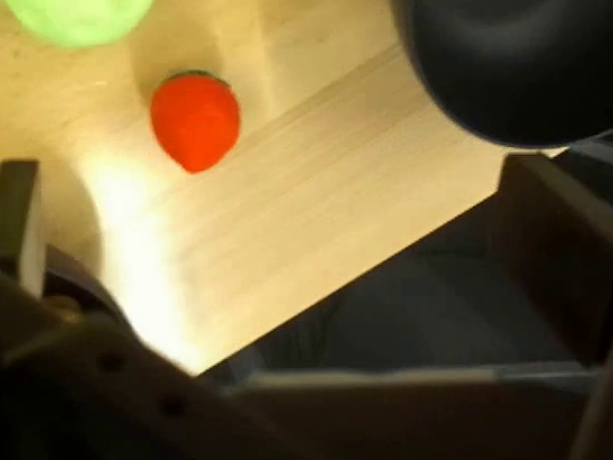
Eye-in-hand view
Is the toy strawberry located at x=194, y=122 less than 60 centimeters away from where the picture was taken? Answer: yes
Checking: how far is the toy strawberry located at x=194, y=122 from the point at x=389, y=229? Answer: About 15.8 centimeters, straight-line.
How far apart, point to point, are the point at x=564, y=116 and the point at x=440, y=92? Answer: They're about 6.0 centimeters apart.
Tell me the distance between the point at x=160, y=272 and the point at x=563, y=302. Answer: My estimate is 32.3 centimeters.
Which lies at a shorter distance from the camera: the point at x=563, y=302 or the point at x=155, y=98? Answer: The point at x=563, y=302 is closest.
